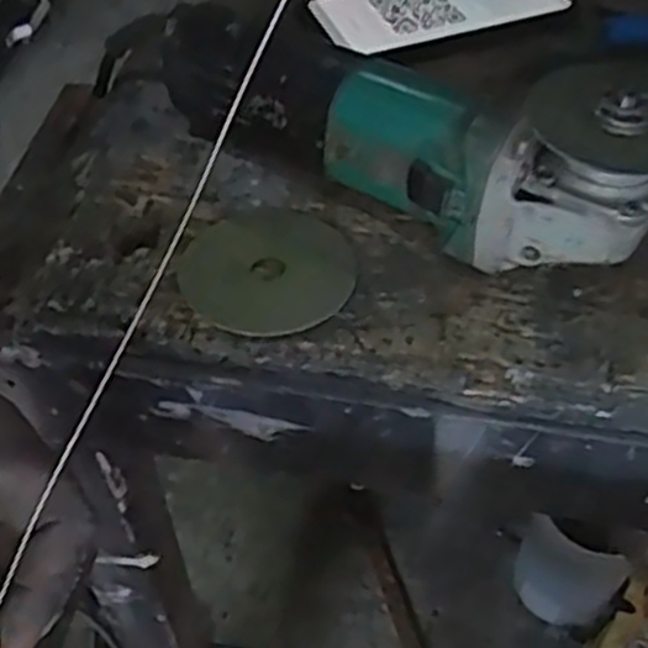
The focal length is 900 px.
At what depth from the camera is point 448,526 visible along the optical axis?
3.613ft

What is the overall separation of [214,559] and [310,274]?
2.497 ft

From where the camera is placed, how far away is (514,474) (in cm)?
42.4

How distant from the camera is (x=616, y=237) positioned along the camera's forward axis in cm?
37.1

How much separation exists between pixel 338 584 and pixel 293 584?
5.6 centimetres

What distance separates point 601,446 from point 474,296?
8.8cm

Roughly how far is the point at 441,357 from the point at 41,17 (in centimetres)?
159.6

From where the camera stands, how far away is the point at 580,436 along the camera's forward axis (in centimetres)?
39.2

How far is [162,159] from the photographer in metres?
0.477

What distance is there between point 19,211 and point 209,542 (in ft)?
2.390

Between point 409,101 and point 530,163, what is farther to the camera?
point 409,101

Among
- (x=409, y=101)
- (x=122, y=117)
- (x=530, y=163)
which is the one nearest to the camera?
(x=530, y=163)

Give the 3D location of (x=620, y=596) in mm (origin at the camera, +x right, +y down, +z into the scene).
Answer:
(337, 311, 1003)

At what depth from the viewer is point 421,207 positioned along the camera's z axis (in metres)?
0.410

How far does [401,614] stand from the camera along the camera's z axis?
1.064 metres

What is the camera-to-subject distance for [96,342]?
16.03 inches

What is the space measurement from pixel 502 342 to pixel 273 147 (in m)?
0.149

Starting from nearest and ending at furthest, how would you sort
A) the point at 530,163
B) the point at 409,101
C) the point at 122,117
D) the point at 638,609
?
1. the point at 530,163
2. the point at 409,101
3. the point at 122,117
4. the point at 638,609

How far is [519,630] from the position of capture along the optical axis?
1043 millimetres

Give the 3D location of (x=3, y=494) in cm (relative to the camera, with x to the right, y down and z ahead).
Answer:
(-9.4, 5.0, 26.3)

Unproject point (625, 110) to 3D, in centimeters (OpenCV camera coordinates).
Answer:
(11.7, -8.3, 35.0)

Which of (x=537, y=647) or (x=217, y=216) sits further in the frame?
(x=537, y=647)
